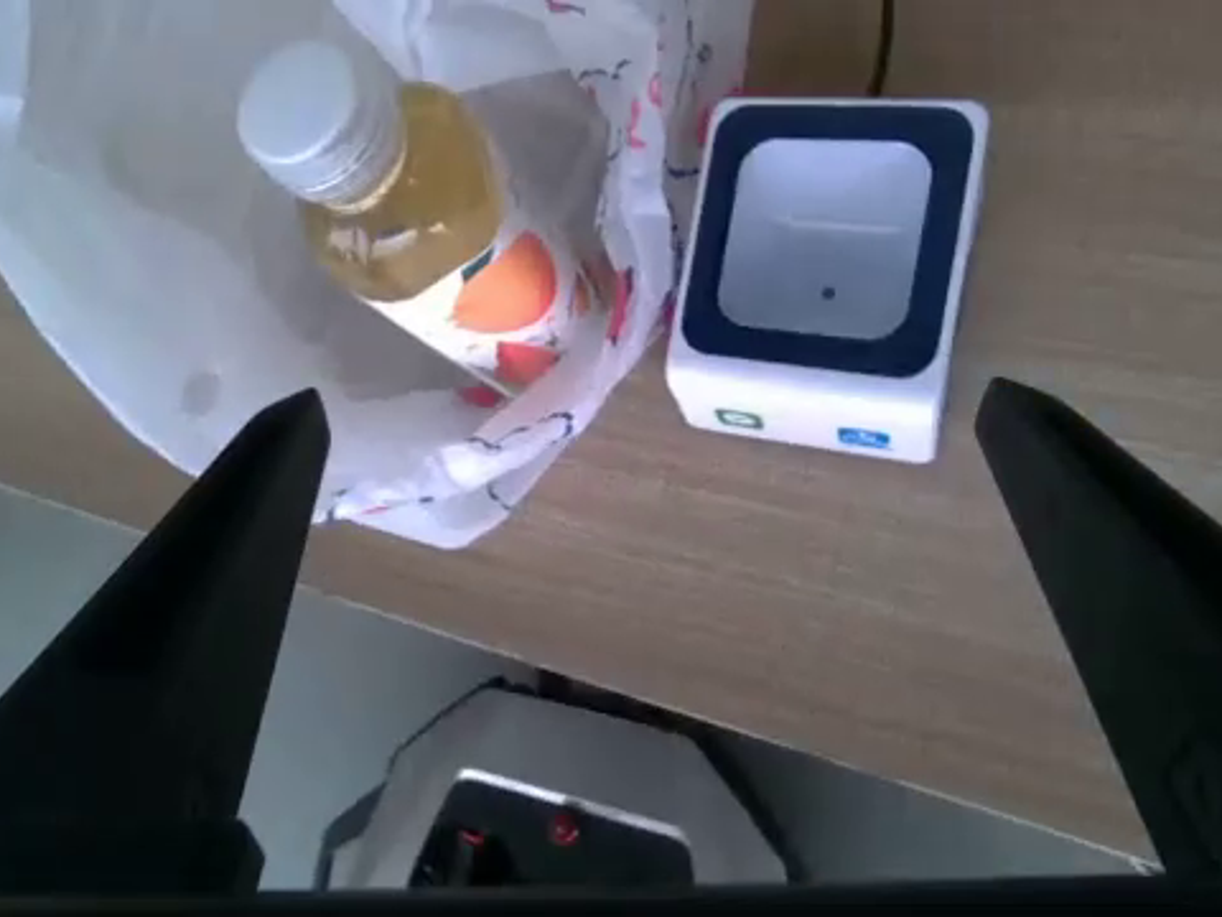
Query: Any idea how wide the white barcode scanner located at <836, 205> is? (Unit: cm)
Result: about 9.1 cm
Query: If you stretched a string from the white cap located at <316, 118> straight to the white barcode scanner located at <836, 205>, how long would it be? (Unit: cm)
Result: about 17.0 cm
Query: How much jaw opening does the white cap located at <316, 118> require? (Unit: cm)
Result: about 4.1 cm
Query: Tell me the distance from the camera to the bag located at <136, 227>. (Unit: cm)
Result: about 34.5 cm
